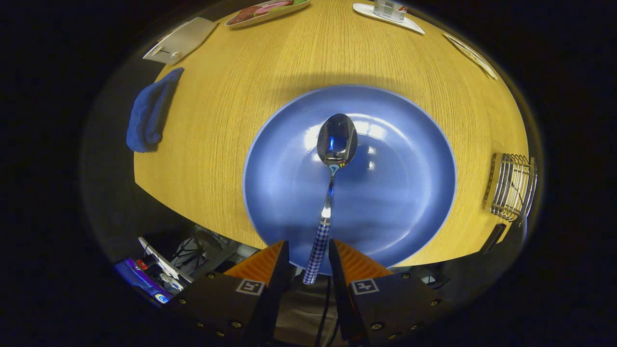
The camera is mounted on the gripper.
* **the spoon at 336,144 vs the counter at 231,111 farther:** the counter
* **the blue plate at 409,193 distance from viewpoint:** 14.6 centimeters
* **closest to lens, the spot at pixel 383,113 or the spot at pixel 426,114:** the spot at pixel 426,114
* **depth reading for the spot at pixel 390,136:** 13.9 centimeters
